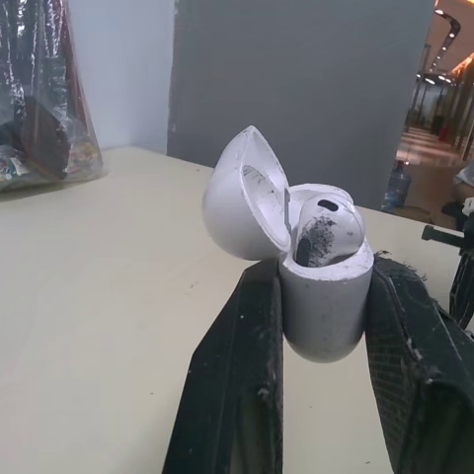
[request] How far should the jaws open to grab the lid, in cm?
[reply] 2 cm
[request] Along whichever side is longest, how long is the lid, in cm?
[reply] 3 cm
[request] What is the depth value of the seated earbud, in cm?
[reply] 8 cm
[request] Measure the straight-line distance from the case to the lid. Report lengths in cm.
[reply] 3 cm
